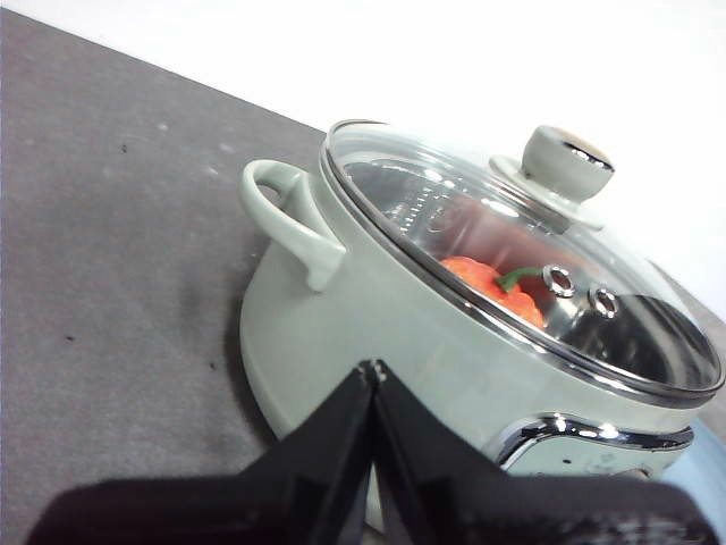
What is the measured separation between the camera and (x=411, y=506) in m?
0.077

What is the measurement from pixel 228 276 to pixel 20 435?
0.572 ft

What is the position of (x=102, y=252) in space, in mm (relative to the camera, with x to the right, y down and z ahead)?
(-172, -13, 331)

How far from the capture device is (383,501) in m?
0.105

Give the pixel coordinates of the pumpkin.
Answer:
[490, 285]

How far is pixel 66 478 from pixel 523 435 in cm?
18.3

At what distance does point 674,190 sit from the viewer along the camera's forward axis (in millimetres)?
1038

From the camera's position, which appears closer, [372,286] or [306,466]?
[306,466]

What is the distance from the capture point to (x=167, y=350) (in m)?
0.289

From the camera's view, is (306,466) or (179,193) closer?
(306,466)

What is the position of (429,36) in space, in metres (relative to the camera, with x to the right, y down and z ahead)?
(0.084, -0.343, 0.750)

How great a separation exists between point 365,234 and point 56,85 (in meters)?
0.445

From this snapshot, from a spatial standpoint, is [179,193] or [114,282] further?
[179,193]

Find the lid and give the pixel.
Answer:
(522, 256)

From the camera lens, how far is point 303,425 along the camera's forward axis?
3.75 inches

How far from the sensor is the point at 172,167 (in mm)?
467

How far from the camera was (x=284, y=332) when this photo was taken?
9.61 inches

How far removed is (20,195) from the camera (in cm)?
33.9

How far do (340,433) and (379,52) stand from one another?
0.742 metres
